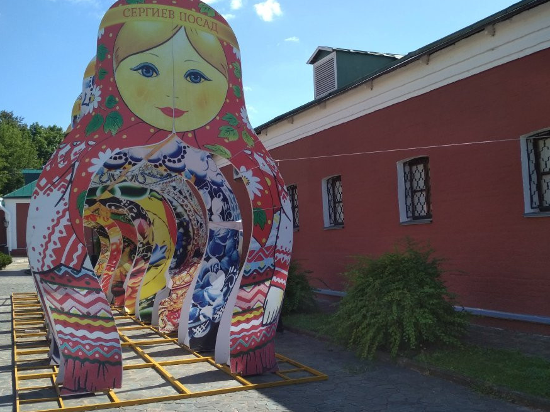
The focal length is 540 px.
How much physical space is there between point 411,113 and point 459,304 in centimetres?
366

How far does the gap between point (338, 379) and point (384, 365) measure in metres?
0.91

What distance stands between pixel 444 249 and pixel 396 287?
252cm

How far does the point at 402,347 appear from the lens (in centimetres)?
737

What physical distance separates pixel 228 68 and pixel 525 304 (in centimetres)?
556

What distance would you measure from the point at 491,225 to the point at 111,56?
621cm

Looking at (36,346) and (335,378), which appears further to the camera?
(36,346)

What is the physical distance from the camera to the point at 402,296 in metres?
7.30

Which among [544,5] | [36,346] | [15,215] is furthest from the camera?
[15,215]

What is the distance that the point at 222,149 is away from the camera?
6.84 metres

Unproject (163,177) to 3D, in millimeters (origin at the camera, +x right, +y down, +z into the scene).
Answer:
(-1985, -511, 9763)

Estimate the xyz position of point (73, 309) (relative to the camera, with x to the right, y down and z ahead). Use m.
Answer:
(-2.20, 1.13, 5.96)

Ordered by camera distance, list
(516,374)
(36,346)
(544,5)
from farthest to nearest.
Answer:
(36,346), (544,5), (516,374)

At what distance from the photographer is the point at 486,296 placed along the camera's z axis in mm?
8780

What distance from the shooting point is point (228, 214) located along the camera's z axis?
8.57 m

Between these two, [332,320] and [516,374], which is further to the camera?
[332,320]

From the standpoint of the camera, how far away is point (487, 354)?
22.6 feet

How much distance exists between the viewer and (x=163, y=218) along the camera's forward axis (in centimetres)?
1158

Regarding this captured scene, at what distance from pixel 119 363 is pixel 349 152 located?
7539 mm

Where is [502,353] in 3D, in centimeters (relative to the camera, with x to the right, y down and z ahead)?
(291, 189, 687)

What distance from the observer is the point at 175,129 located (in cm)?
666

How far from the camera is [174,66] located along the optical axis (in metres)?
6.66
